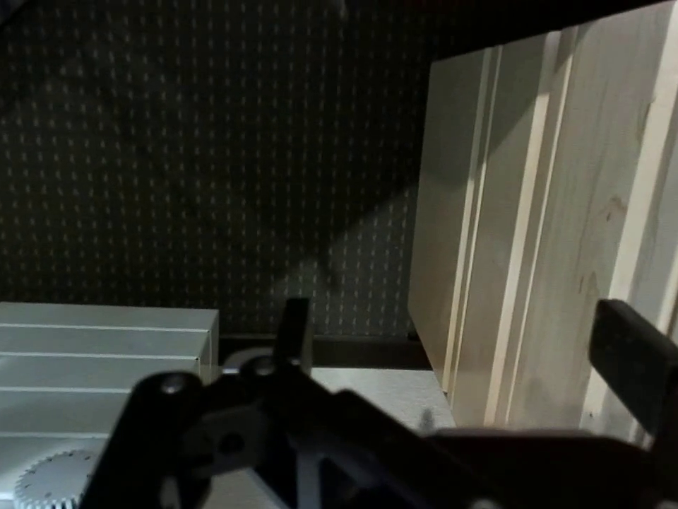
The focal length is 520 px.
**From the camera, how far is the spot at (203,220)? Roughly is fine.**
It's roughly 90 cm from the lens.

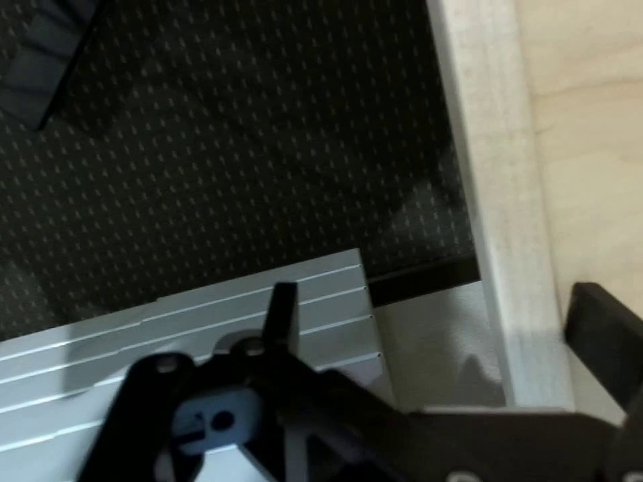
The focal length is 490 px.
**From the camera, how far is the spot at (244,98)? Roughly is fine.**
It's roughly 81 cm from the lens.

